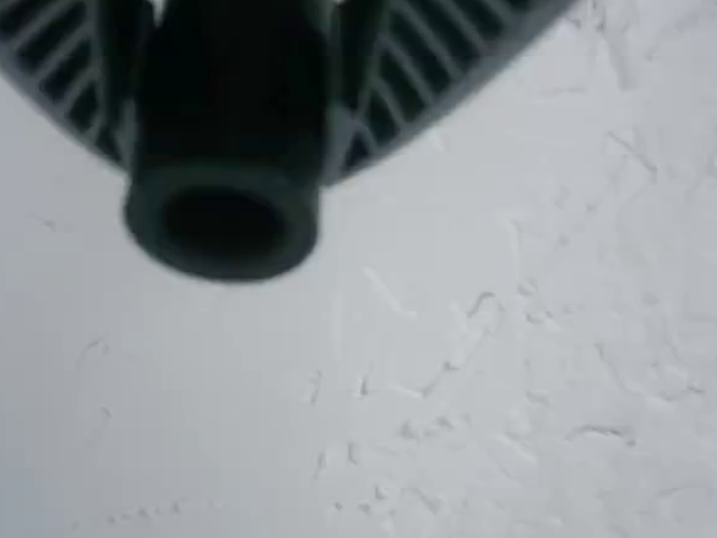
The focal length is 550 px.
**Would pixel 271,319 be more than 40cm from the camera in this shot? Return a boolean.**
False

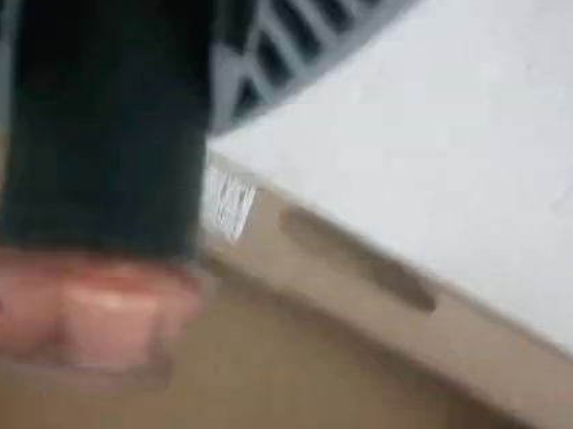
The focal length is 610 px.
**Would the black sleeve at 103,138 be more than 13cm from the camera in this shot? Return a boolean.**
False

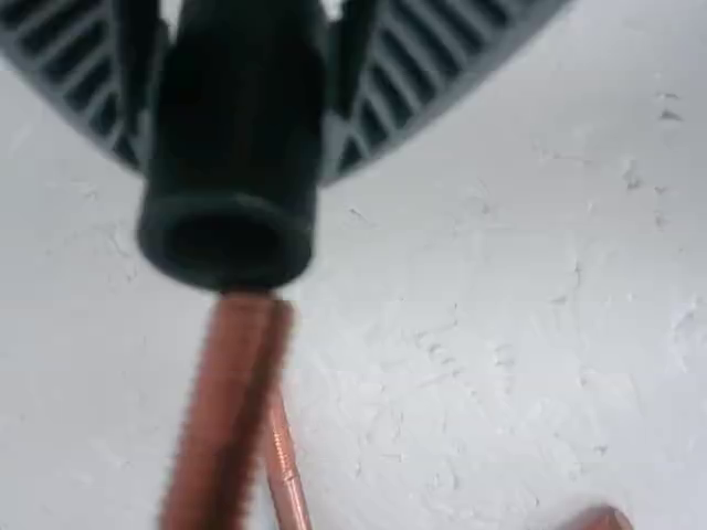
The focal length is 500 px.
**Would the black sleeve at 227,167 be more than 7.4cm from the camera in this shot? Return a boolean.**
False

